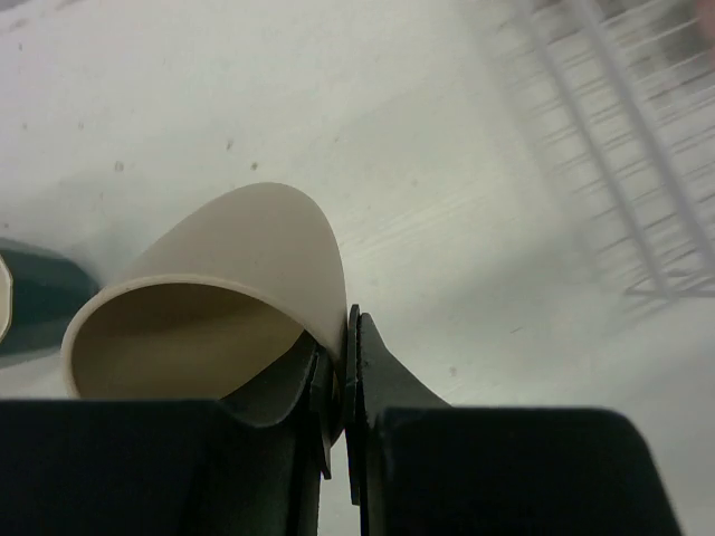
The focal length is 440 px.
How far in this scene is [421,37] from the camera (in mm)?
371

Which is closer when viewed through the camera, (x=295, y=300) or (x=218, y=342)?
(x=295, y=300)

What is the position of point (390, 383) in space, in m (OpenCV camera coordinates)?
(0.005, 0.022, 0.086)

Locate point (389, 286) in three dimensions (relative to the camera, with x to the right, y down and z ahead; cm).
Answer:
(2.0, 1.2, 35.5)

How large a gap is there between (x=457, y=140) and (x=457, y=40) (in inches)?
3.48

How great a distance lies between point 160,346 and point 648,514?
15.2 centimetres

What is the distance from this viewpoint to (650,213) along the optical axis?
373mm

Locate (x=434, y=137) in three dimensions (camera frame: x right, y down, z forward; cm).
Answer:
(5.8, -11.2, 36.5)

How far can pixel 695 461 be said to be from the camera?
1.182 feet

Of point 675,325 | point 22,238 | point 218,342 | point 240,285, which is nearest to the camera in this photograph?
point 240,285

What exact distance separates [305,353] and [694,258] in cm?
40.1

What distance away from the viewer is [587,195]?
1.214ft

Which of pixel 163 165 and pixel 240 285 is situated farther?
pixel 163 165

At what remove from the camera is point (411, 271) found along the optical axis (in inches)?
14.05

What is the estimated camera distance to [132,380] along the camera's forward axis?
13.9cm

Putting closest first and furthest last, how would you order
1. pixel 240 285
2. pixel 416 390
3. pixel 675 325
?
pixel 416 390 < pixel 240 285 < pixel 675 325

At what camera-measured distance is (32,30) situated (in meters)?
0.352

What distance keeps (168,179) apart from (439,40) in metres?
0.256

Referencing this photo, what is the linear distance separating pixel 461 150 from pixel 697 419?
0.302m

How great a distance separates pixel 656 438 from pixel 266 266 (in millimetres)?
387

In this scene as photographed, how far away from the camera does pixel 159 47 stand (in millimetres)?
357

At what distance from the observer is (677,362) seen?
365 mm
